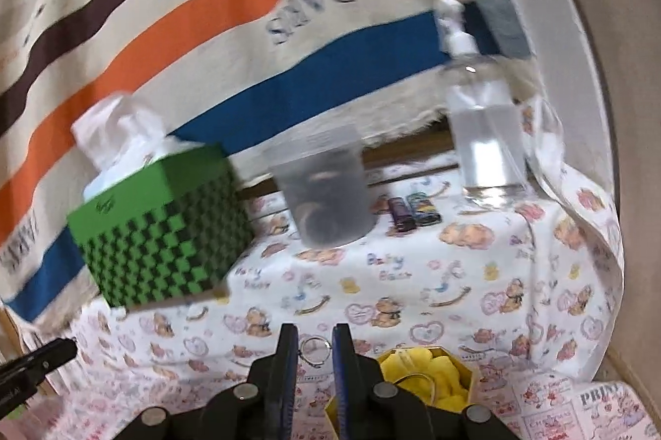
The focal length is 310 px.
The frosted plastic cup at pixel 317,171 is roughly 3 inches across.
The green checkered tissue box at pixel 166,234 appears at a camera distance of 10 inches.
